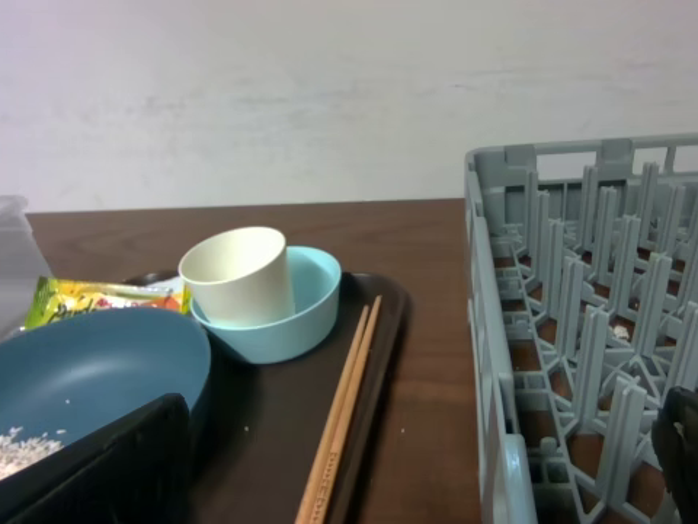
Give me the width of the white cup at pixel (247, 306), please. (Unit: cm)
6.6 cm.

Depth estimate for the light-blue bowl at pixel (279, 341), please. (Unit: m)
0.347 m.

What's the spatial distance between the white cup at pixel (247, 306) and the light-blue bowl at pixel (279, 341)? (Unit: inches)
1.4 in.

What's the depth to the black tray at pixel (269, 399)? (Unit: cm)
33.4 cm.

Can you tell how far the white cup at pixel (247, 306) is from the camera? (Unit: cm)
33.1 cm.

